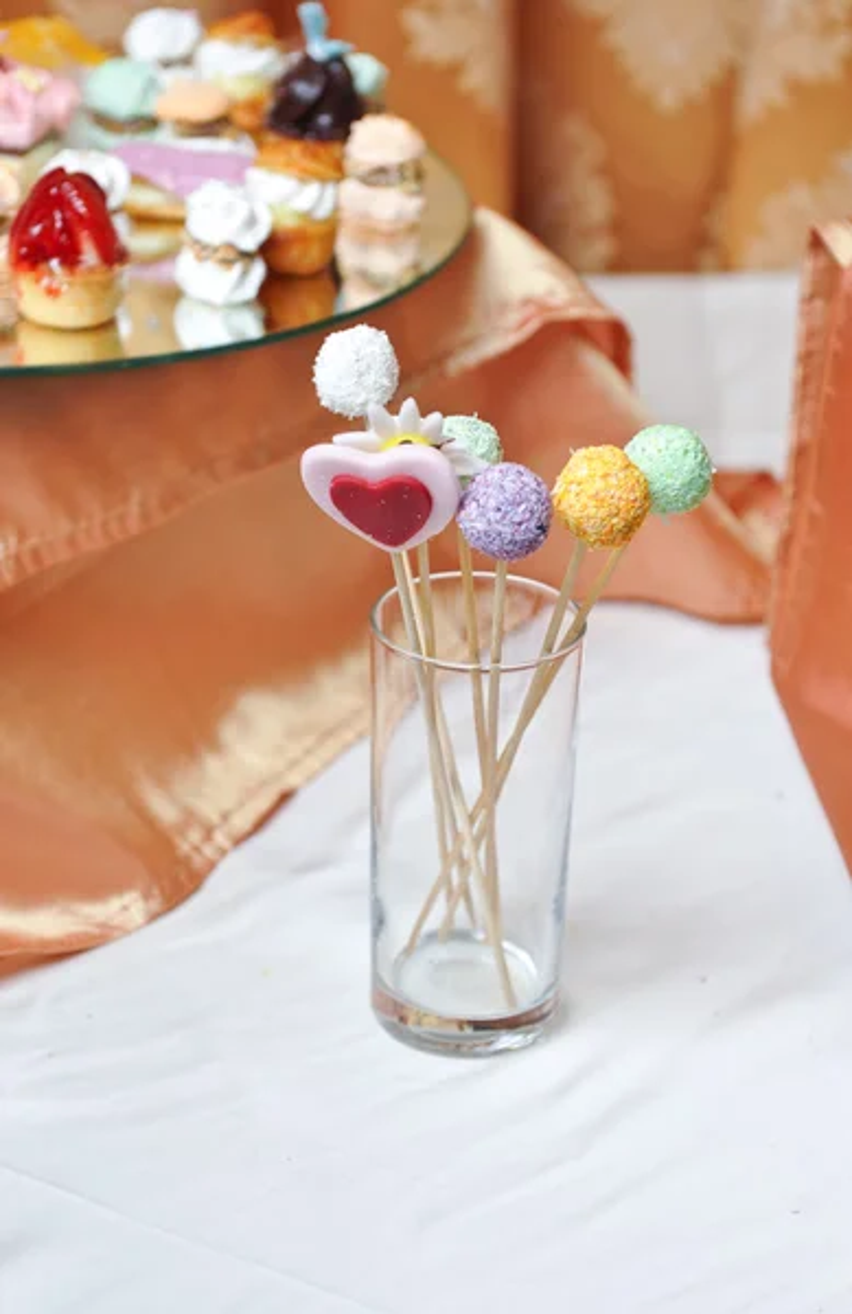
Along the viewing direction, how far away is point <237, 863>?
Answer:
993 millimeters
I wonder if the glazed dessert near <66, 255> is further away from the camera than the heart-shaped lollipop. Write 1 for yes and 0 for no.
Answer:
1
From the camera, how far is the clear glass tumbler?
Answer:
840 millimeters
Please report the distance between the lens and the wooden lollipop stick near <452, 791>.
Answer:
845 millimeters
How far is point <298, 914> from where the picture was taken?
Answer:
964 millimeters
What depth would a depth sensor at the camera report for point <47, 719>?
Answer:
970 millimeters
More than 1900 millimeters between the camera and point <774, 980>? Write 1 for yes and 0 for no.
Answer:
0
